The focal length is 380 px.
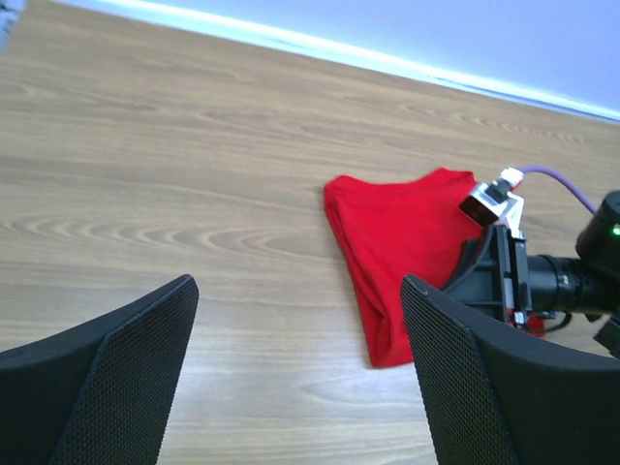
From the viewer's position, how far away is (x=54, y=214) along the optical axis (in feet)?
1.190

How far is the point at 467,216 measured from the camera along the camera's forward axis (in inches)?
18.58

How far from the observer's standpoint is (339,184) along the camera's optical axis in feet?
1.492

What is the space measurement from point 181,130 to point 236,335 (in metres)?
0.248

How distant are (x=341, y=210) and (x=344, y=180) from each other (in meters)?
0.051

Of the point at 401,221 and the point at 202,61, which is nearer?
the point at 401,221

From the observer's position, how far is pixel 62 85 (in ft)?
1.401

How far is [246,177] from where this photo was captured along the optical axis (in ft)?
1.433

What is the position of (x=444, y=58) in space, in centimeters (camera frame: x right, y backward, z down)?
(21.0, -60.2, -28.7)

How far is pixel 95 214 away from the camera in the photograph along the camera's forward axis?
0.373 m

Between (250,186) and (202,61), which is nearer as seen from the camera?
(250,186)

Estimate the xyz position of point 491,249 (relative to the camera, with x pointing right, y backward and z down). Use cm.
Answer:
(17.4, -36.8, 1.1)

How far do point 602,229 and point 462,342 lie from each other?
0.327 metres

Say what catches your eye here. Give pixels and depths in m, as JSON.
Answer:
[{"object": "red t-shirt", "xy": [408, 228], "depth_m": 0.451}]

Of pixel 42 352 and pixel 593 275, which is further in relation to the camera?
pixel 593 275

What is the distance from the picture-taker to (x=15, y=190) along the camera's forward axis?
36.3cm

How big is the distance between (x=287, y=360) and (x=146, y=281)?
6.04 inches

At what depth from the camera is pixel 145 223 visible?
383 mm
